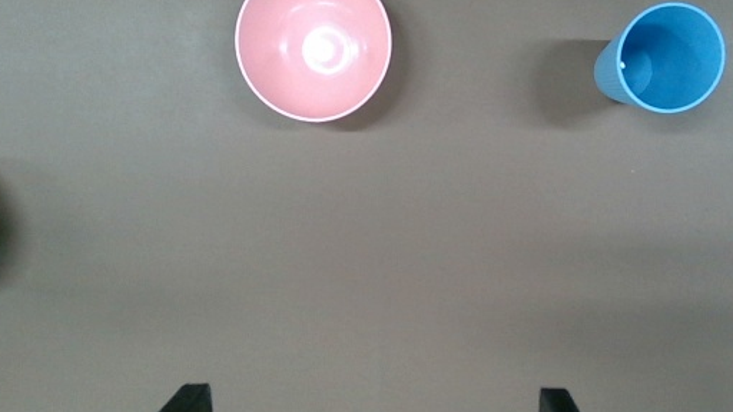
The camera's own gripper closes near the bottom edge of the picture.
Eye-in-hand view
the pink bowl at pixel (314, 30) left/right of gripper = left
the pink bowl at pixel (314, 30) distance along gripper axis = 37.9 cm
